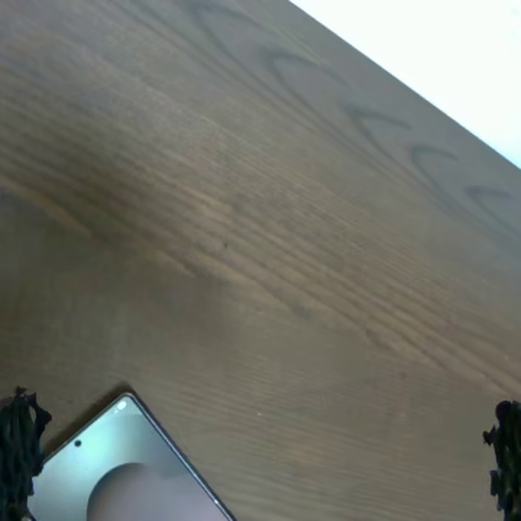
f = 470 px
The phone @ (117,476) sideways from the fingers: how far in centimetres? Reply in plain English.
Answer: Close to 9.3 centimeters left.
Am I supposed to move up or down in my camera frame to point at the phone @ (117,476)? Reply in plain English.
Answer: It's down.
Camera distance of the phone @ (117,476) in centimetres? Reply in plain English.
Answer: I'd say 27.3 centimeters.
